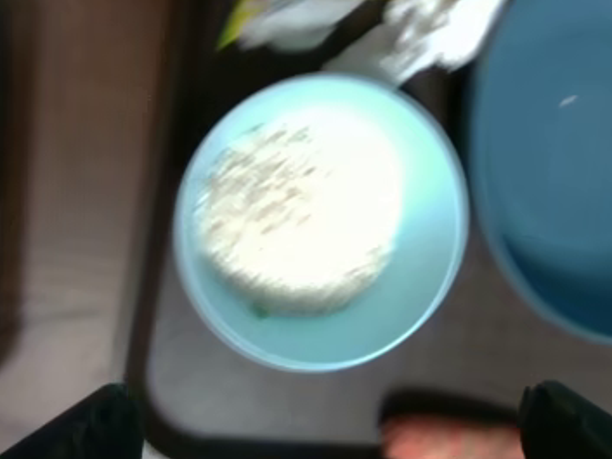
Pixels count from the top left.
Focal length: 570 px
Tell me how far into the scene the surface at x=231, y=329 sits, measured from the camera. Measure in mm. Number only.
228
Tell me how far into the scene the surface at x=293, y=193 sits, measured from the camera. Measure in mm. Number only.
254
Tell me how far into the scene the surface at x=396, y=68 sits, measured from the camera. Measure in mm. Number only.
240
Tell me how far into the scene the surface at x=80, y=416 sits, measured from the camera. Measure in mm. Number only.
81
Tell me how far into the scene the surface at x=37, y=28 sits, measured from the camera. Measure in mm. Number only.
236
Tell me how far into the scene the surface at x=103, y=45 sits, measured from the camera. Measure in mm. Number only.
242
What's the depth to the surface at x=501, y=342 (mm)? Number only.
308
Estimate the distance that separates the surface at x=293, y=193 and the surface at x=231, y=329. Measure in mm. Number only.
67
